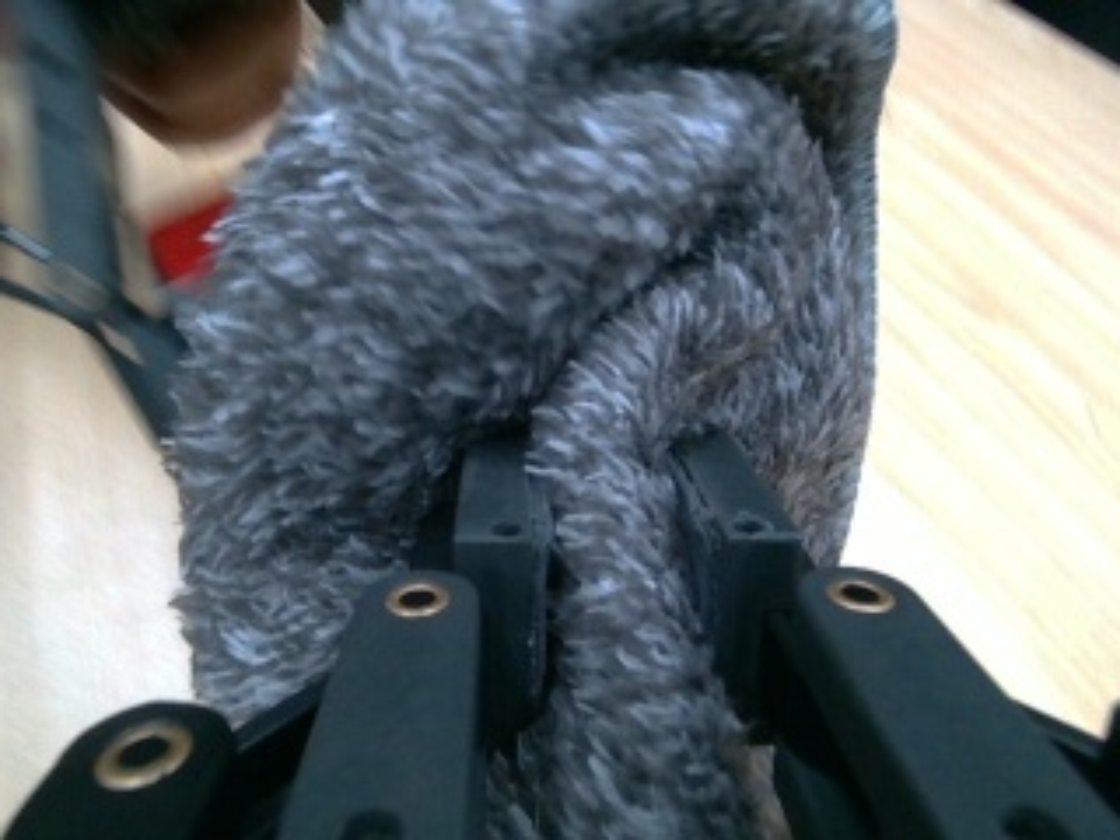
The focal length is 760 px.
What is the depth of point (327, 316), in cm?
7.9
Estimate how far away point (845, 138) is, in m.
0.088
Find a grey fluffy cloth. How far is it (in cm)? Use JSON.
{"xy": [547, 232], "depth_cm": 7.7}
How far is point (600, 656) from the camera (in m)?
0.076
